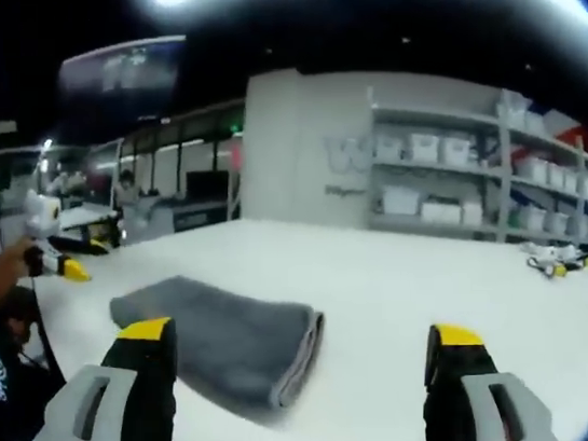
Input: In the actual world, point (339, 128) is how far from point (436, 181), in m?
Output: 1.512 m
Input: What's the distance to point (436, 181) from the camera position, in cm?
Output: 258.9 cm
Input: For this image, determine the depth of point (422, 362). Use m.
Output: 0.226 m
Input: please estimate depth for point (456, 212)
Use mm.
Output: 2199 mm
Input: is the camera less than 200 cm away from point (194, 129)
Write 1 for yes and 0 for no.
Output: 0
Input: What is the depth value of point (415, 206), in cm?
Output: 241.7 cm
